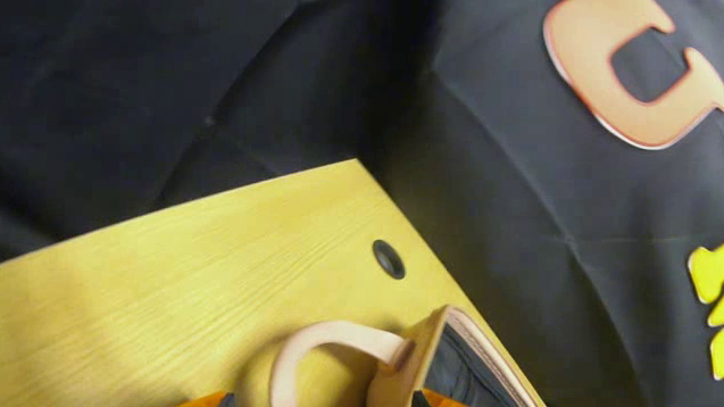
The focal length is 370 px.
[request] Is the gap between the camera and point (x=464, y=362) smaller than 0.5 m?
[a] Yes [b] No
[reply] [a]
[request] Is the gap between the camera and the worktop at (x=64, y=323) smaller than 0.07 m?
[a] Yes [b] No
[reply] [b]
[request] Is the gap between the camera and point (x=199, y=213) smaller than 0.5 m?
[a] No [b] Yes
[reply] [b]
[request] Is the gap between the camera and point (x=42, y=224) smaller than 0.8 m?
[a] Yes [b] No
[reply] [a]
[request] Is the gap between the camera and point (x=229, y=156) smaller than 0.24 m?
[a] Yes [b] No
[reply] [b]
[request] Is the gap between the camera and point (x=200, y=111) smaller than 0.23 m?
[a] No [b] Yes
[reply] [a]
